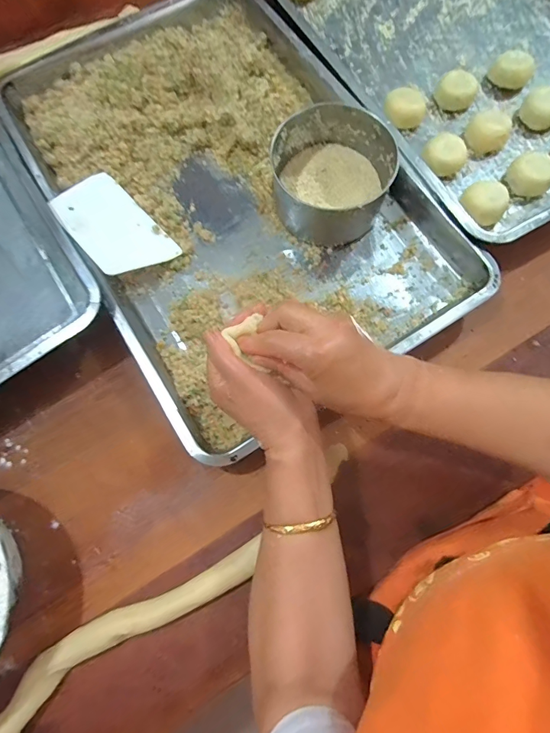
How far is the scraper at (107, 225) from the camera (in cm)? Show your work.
Edge pixels: (73, 185), (152, 266)
Physical span ≈ 13.6 cm
Apparent span = √((152 − 73)² + (266 − 185)²) = 113 px
Focal length ≈ 400 px
Distance from the camera = focal length × physical span / apparent span = 400 × 13.6 / 113 = 48.1 cm
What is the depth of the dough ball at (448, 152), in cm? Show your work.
Edge pixels: (430, 168), (462, 139)
Physical span ≈ 5.5 cm
Apparent span = √((462 − 430)² + (168 − 139)²) = 43 px
Distance from the camera = focal length × physical span / apparent span = 400 × 5.5 / 43 = 51.2 cm
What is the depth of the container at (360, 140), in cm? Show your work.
Edge pixels: (334, 102), (334, 247)
Physical span ≈ 17.5 cm
Apparent span = 247 − 102 = 145 px
Distance from the camera = focal length × physical span / apparent span = 400 × 17.5 / 145 = 48.3 cm
